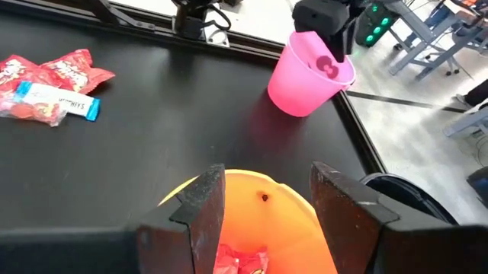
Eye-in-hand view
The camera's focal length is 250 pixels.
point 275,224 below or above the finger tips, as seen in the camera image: below
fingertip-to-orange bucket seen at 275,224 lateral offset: right by 2.3cm
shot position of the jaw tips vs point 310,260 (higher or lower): higher
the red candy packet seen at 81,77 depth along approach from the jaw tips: 26.6cm
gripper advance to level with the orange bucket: 11.5cm
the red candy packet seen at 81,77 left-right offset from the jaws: left by 24.3cm
